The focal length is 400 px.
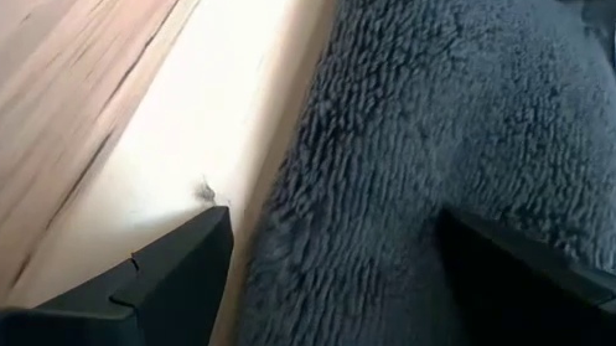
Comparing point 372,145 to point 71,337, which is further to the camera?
point 372,145

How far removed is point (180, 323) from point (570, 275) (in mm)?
67

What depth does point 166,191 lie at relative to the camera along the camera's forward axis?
9.7cm

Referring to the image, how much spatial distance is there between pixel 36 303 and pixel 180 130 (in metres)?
0.048

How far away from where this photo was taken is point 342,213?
4.18 inches

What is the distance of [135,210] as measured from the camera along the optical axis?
9.4 cm

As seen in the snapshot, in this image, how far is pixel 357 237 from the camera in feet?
0.348

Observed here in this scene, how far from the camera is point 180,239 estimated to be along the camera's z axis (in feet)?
0.262

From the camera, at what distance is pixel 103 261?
89 millimetres

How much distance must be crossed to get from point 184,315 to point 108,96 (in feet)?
0.179

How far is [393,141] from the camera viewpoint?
0.372 ft

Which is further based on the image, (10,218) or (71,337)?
(10,218)

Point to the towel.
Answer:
[465,118]

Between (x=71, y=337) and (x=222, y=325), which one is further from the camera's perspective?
(x=222, y=325)

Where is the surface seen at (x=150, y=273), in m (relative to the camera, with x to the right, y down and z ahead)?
(-0.026, 0.017, 0.067)

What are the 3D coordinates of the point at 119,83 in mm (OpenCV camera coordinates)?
(-45, -21, 95)

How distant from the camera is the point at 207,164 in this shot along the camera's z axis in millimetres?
103
